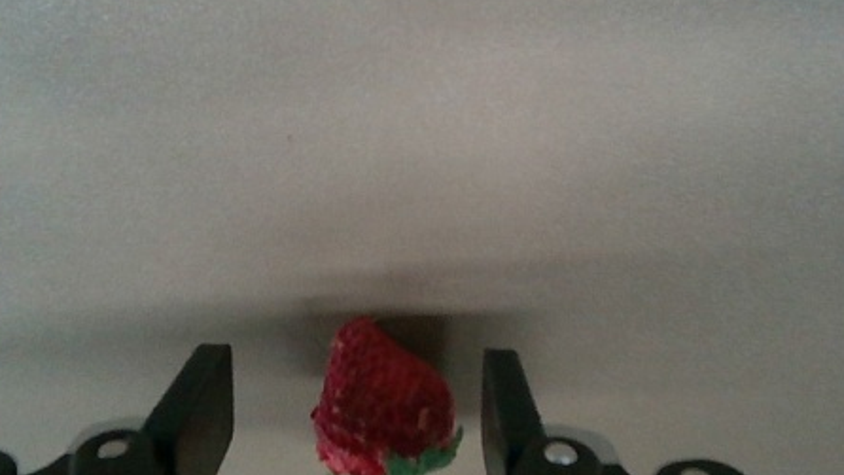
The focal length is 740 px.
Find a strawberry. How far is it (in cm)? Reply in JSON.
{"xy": [385, 411], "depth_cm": 15.1}
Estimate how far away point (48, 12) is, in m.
0.154
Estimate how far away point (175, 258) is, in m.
0.169
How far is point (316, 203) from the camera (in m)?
0.163
